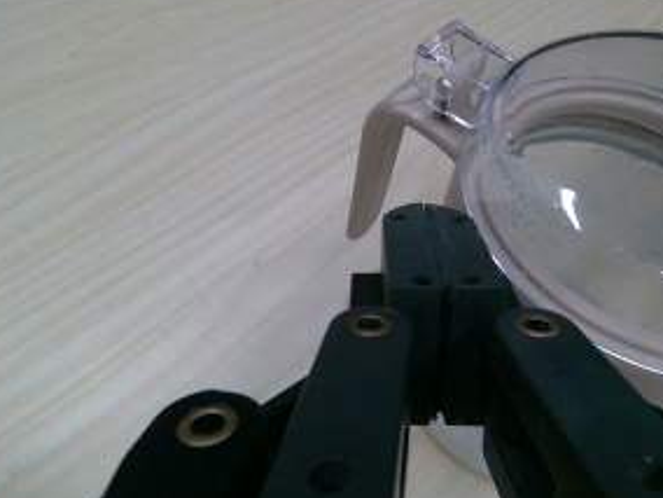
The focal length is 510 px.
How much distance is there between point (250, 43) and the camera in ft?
0.92

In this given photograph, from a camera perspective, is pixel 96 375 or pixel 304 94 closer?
pixel 96 375

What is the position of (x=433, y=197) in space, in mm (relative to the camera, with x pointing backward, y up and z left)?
(-219, 22, -45)

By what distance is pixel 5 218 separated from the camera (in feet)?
0.69

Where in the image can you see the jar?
(643, 202)

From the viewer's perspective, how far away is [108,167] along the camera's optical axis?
0.23 m

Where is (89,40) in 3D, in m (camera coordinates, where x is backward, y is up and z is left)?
(-0.278, 0.108, 0.124)

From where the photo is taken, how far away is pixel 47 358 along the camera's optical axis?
0.18 metres

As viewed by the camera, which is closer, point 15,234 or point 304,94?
point 15,234

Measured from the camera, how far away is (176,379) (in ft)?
0.57

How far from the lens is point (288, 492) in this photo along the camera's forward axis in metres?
0.05

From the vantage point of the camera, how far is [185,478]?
5.5 cm

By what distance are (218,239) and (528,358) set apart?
157 millimetres

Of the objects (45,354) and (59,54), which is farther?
(59,54)

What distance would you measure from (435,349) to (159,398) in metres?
0.12

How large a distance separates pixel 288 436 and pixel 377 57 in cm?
25.6

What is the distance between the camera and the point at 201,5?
301 millimetres
